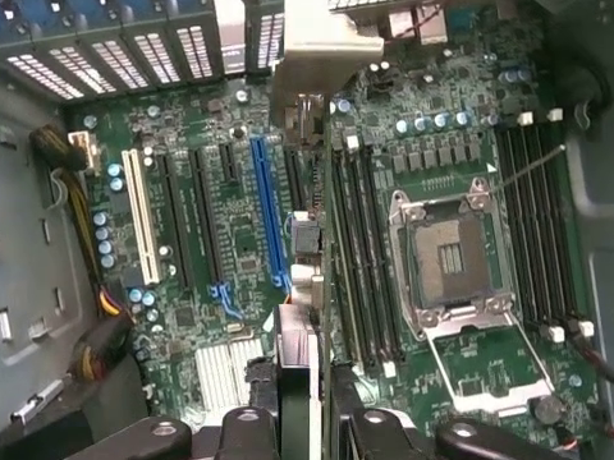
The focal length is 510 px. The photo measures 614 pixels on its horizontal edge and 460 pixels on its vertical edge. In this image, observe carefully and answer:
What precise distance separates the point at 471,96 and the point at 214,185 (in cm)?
18.4

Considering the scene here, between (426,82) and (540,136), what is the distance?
85 mm

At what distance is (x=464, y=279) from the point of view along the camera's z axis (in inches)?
13.68

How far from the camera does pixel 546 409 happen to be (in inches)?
13.91

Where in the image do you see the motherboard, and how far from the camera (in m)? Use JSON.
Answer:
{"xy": [229, 235], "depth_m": 0.331}

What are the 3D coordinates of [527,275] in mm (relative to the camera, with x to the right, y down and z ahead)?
(150, 31, 354)

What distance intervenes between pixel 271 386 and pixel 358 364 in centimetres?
21.7

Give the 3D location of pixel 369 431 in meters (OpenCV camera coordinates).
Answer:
(0.012, 0.041, 0.102)

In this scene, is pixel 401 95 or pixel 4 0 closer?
pixel 4 0

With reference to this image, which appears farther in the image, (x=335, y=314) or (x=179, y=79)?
(x=335, y=314)

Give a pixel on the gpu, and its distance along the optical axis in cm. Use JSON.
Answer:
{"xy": [299, 357], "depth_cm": 14.1}

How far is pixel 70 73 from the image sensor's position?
26.2 centimetres

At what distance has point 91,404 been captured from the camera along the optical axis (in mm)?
228

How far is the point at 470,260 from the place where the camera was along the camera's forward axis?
34.8 centimetres

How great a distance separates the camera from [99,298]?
313mm

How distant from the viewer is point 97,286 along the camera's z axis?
0.992ft

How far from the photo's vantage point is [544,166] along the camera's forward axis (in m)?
0.35

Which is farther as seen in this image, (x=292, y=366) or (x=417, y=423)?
(x=417, y=423)
